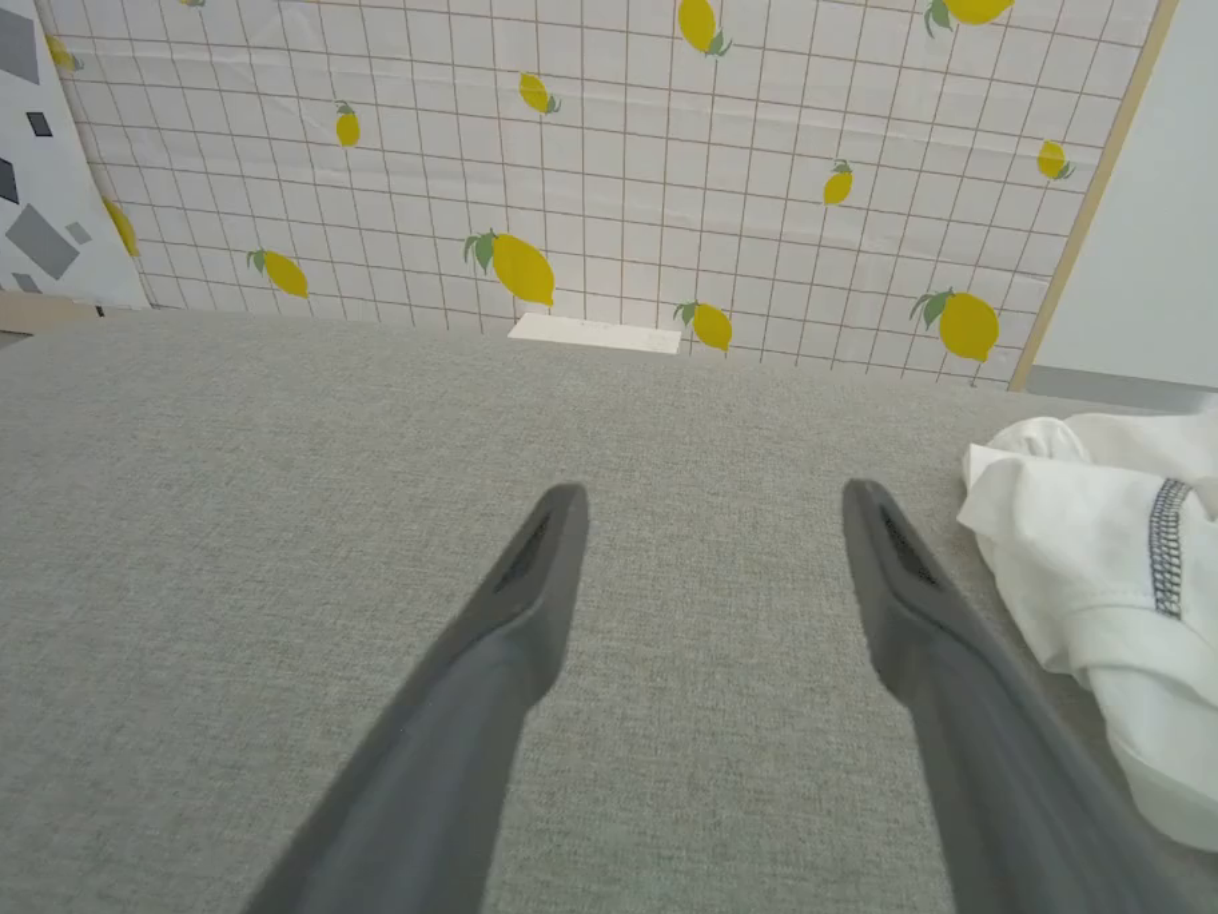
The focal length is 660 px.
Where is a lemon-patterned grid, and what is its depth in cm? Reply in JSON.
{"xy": [602, 142], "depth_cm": 78.1}
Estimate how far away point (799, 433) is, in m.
0.32
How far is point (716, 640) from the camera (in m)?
0.21
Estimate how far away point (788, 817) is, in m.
0.17
